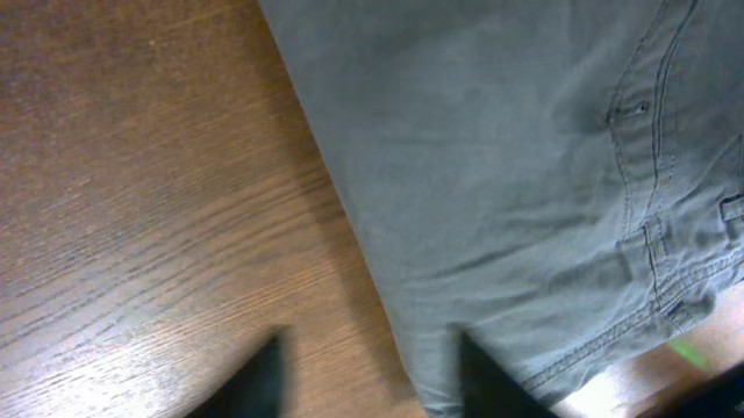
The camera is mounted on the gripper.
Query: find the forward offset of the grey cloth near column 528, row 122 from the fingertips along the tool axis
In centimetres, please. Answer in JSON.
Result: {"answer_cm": 11.6}
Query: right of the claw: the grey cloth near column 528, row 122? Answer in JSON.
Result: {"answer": true}
